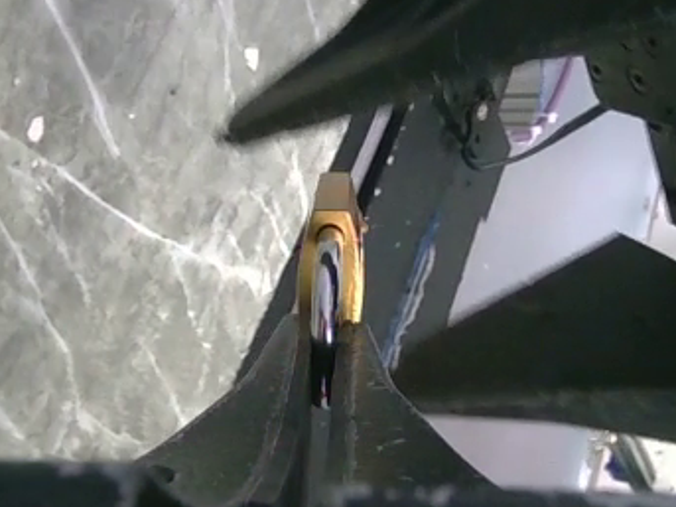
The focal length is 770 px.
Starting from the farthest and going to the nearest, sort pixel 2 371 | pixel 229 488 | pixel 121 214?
pixel 121 214
pixel 2 371
pixel 229 488

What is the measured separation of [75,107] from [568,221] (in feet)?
1.666

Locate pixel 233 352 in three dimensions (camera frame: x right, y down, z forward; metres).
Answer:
(-0.044, 0.041, 0.328)

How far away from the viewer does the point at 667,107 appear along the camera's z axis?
0.154m

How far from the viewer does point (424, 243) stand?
17.69 inches

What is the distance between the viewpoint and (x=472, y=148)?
1.565 ft

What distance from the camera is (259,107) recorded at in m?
0.142

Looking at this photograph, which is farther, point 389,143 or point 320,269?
point 389,143

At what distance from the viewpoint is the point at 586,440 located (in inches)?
30.68

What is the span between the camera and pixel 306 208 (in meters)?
0.360

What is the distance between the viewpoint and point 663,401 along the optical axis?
142mm

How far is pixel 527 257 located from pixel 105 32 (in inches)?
16.11

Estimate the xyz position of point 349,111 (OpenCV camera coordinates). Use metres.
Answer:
(0.002, -0.024, 0.131)

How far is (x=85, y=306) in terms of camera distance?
26.4 cm

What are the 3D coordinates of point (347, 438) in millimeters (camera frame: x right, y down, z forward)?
(1, 21, 88)

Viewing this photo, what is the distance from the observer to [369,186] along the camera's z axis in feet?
1.341

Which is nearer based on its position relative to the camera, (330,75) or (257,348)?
(330,75)

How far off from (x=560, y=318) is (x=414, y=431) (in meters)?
0.089

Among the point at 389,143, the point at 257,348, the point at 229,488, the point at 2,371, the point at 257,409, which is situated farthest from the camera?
the point at 389,143

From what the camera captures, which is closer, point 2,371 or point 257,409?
point 257,409

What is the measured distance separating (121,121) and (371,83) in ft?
0.537

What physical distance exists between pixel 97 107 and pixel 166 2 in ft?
0.164

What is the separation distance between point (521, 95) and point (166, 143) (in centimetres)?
33.6
